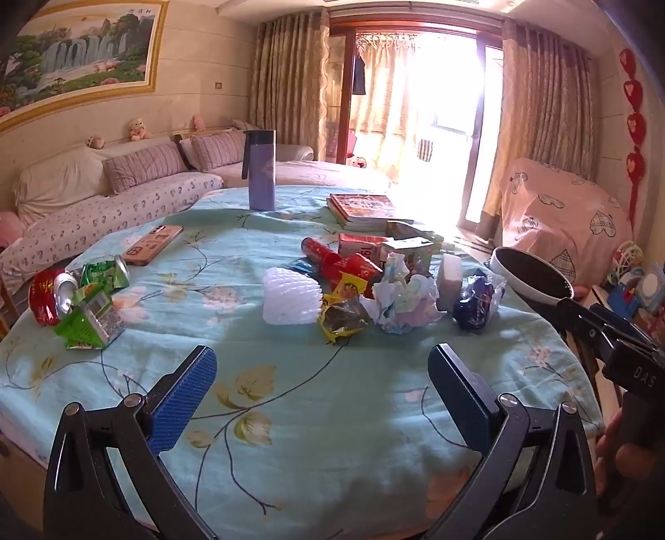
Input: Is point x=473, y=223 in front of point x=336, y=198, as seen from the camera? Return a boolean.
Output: False
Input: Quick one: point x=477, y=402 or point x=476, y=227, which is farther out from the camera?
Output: Point x=476, y=227
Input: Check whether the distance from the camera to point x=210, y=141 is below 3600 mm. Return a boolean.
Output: True
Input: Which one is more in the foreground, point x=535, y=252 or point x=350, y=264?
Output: Point x=350, y=264
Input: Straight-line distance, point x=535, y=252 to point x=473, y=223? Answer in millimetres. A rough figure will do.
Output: 1239 mm
